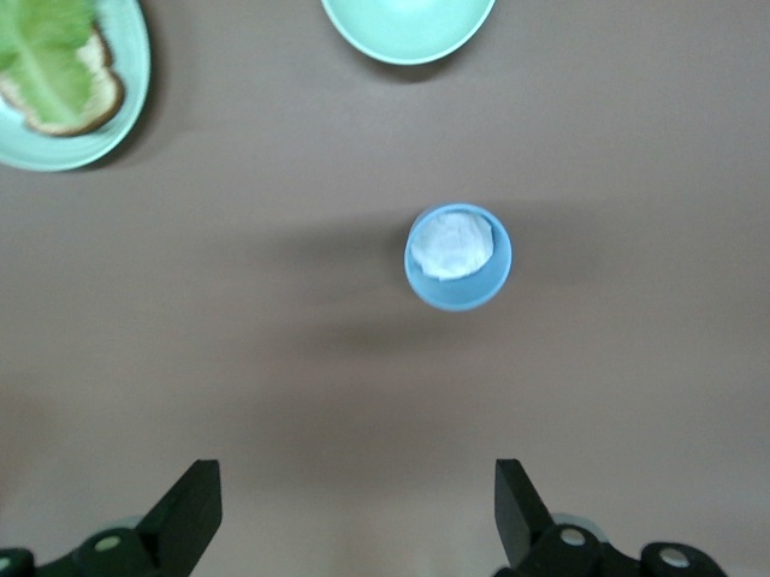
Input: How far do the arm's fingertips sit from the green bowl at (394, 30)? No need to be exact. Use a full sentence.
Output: From the fingertips, the distance to the green bowl at (394, 30) comes to 14 inches.
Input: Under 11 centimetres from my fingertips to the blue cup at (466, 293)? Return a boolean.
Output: false
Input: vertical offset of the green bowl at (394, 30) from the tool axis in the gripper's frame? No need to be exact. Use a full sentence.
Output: The up/down offset of the green bowl at (394, 30) from the tool axis, in the end effector's frame, is 10 inches up.
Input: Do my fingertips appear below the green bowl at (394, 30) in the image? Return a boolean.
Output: True.
